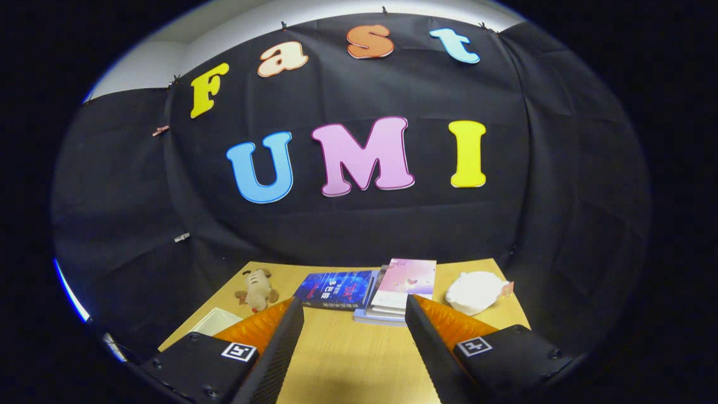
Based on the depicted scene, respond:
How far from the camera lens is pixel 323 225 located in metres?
0.885

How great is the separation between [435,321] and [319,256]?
88.7 centimetres

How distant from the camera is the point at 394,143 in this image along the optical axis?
773 mm

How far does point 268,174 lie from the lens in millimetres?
855

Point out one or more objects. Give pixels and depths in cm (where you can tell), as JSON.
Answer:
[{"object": "pouch", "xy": [475, 291], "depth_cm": 43.3}, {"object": "tabletop", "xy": [349, 373]}, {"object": "plush toy", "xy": [257, 290], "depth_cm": 64.9}, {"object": "blue book", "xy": [335, 289], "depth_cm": 61.0}]

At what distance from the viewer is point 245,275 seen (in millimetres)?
902

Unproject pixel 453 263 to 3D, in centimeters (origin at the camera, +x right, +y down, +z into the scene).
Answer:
(39.0, 28.3, 75.5)

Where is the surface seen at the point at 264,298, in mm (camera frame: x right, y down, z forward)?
(-353, 407, 640)

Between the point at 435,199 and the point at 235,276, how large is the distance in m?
1.075

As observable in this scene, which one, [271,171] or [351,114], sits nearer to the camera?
[351,114]

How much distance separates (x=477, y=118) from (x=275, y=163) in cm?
89.0

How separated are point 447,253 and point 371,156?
591 millimetres

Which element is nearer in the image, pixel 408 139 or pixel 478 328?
pixel 478 328

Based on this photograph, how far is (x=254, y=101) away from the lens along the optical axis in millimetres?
774

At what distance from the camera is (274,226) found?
0.924 metres

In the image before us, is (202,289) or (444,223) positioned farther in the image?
(202,289)

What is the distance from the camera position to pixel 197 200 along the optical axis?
3.173ft

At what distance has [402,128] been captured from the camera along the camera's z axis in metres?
0.755
